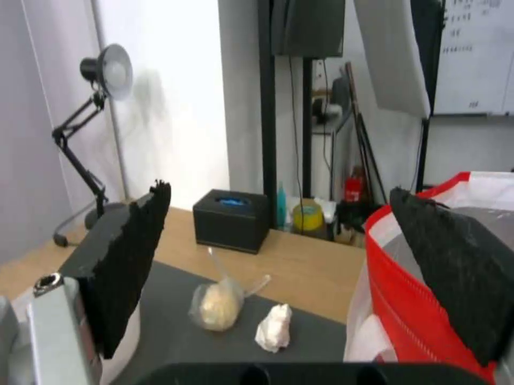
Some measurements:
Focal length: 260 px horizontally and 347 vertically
* **object width the white tissue at (272, 337):** 58 mm
